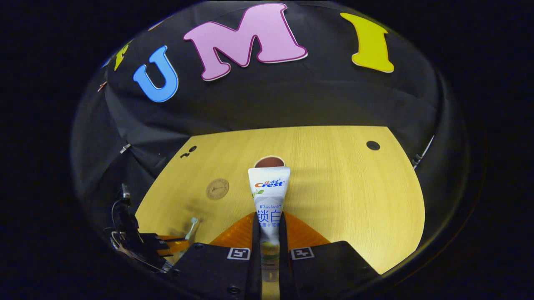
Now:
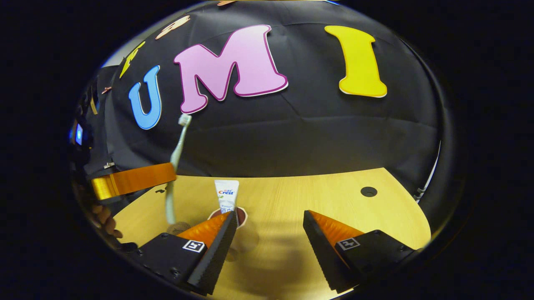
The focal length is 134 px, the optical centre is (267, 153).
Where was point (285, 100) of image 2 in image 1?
[305, 66]
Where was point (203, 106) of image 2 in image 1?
[226, 72]
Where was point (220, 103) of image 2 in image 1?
[244, 69]
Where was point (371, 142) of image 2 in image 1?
[376, 105]
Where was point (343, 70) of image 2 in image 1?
[356, 47]
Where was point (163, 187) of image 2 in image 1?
[187, 150]
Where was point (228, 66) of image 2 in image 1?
[248, 38]
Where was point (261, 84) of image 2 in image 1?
[283, 53]
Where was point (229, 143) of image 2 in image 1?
[253, 102]
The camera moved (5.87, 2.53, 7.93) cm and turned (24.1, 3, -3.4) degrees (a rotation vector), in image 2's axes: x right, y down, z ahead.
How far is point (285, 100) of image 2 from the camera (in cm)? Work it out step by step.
In image 1: (305, 66)
Lens distortion: too large to triangulate
Depth ≈ 33.3 cm
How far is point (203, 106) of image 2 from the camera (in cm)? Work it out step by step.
In image 1: (226, 72)
Lens distortion: too large to triangulate
Depth ≈ 36.1 cm
